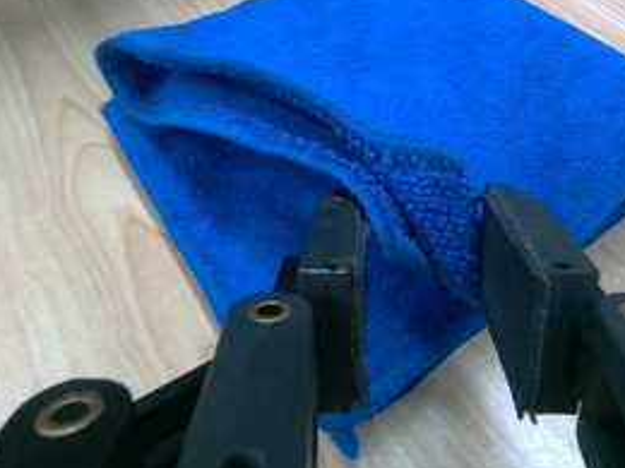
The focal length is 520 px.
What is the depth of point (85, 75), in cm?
21.9
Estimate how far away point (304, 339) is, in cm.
6.3
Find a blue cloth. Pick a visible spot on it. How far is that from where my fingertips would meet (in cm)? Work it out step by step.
Where the fingertips would meet: at (420, 224), depth ≈ 11.2 cm
Blue cloth: at (385, 80), depth ≈ 17.6 cm
Ahead = object depth − fingertip depth = 17.6 − 11.2 = 6.4 cm
Right of the fingertips ≈ -0.6 cm
Down from the fingertips ≈ -4.5 cm
Distance = √(ahead² + right² + down²) = √(6.4² + (-0.6)² + (-4.5)²) = 7.8 cm
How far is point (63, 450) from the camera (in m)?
0.051
